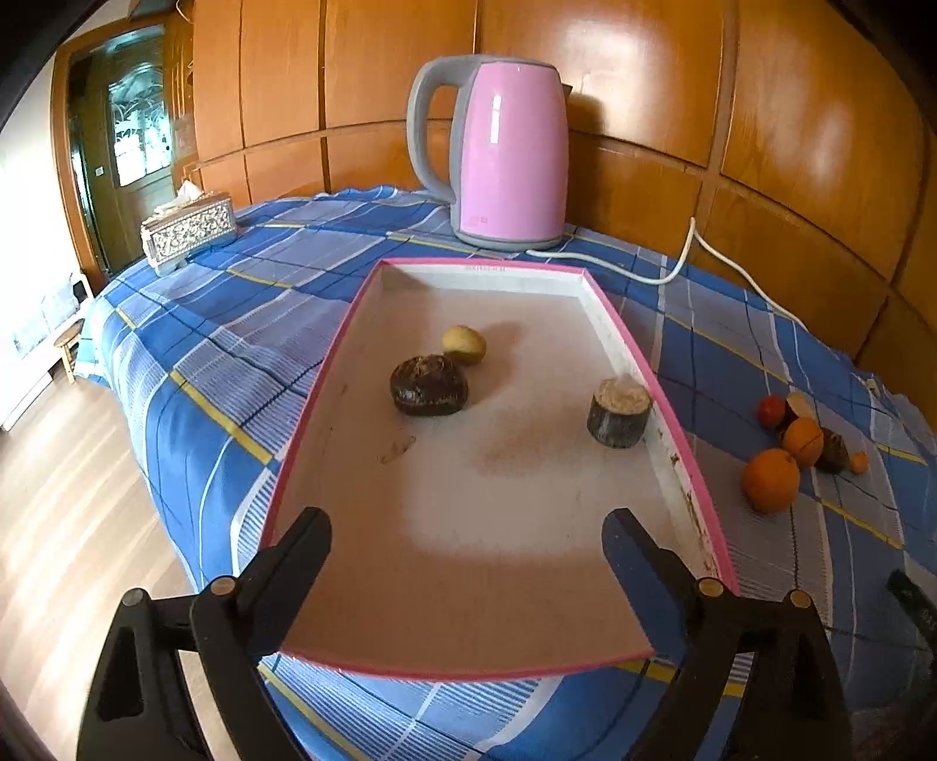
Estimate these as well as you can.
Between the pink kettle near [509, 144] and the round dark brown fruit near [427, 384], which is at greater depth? I'd go with the pink kettle.
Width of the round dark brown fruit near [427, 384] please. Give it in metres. Close to 0.042m.
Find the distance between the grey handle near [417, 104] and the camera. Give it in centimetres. It's roughly 28.5cm from the lens.
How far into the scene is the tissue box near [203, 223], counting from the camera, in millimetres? The tissue box near [203, 223] sits about 429mm away.
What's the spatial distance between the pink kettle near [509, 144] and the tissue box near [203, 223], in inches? Estimated: 19.9in.
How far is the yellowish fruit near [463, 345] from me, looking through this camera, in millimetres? Around 227mm.
